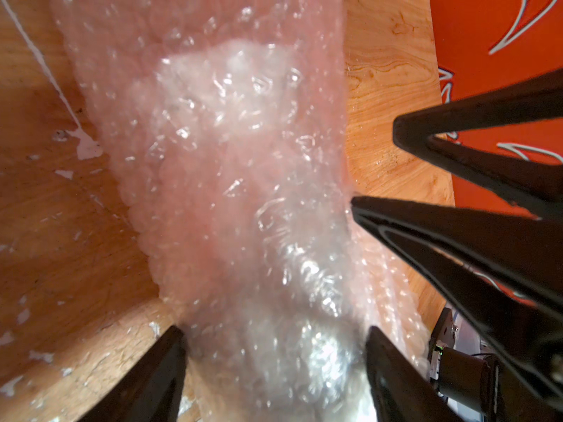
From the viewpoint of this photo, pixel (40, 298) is 0.094 meters away.
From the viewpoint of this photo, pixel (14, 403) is 0.089 meters away.
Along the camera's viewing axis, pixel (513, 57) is 0.419 meters out.
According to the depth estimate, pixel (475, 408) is 0.340 meters from the camera.
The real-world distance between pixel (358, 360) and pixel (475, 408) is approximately 0.393 meters.
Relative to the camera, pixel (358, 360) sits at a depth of 0.099 meters.
